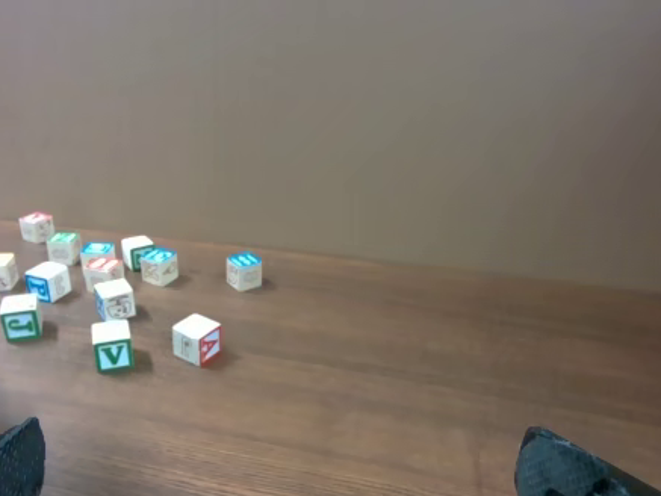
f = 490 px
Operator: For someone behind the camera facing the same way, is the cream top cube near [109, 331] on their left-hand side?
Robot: Yes
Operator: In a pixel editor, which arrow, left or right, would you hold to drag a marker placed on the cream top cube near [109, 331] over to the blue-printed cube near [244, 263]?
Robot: Right
